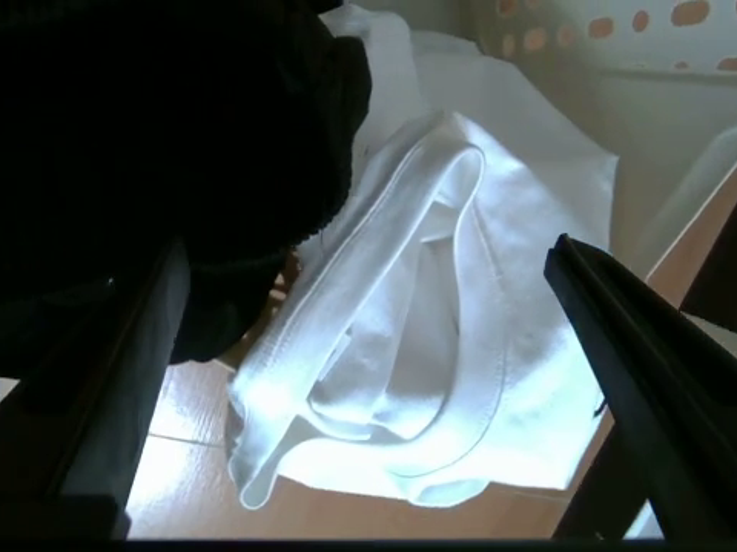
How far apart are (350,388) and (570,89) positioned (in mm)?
306

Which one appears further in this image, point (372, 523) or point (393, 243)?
point (372, 523)

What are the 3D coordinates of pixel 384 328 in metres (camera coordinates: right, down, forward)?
(0.007, 0.025, 0.239)

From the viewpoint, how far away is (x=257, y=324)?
0.23 meters

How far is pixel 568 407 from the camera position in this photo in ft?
0.82

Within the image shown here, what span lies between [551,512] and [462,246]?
750 millimetres

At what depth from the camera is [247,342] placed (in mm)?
227

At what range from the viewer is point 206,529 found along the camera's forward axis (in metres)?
0.63

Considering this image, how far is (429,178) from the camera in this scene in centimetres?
22.9

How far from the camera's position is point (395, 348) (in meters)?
0.24

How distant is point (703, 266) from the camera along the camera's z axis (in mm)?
745

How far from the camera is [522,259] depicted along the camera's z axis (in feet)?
0.81

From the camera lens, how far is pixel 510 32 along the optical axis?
45.3 cm

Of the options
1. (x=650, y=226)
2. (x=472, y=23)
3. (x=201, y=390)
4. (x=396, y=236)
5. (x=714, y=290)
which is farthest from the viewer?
(x=714, y=290)

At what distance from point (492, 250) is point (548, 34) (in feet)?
0.90

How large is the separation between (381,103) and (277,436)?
195mm

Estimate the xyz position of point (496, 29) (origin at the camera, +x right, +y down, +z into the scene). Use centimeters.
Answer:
(11.6, -22.4, 46.3)

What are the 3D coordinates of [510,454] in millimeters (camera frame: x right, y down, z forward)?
(71, 90, 257)

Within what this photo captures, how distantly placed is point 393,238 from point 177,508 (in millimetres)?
556

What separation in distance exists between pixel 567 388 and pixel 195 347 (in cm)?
17.5

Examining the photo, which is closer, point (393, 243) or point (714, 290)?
point (393, 243)

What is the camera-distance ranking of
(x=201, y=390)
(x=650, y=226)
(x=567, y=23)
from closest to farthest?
(x=650, y=226) → (x=567, y=23) → (x=201, y=390)

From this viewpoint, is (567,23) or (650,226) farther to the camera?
(567,23)
